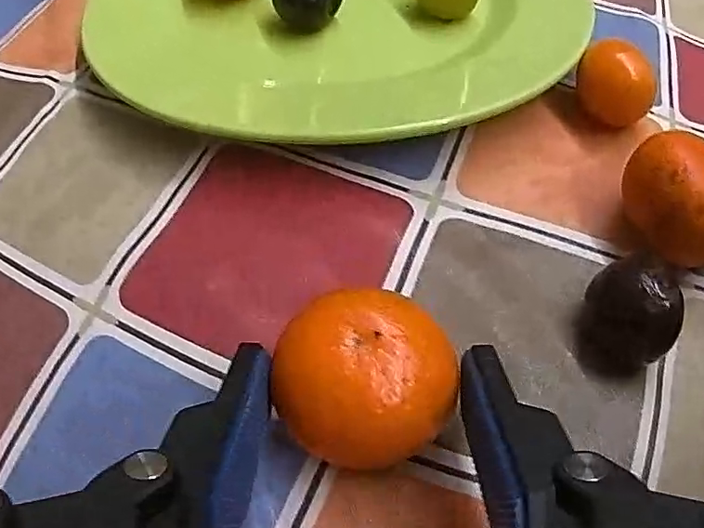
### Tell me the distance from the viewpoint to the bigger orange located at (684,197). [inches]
Roughly 5.4 inches from the viewpoint.

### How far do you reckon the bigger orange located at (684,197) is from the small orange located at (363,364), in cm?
It comes to 9.7 centimeters.

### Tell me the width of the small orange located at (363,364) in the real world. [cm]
Roughly 3.8 centimeters.

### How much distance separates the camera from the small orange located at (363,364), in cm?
It's roughly 10.6 centimeters from the lens.

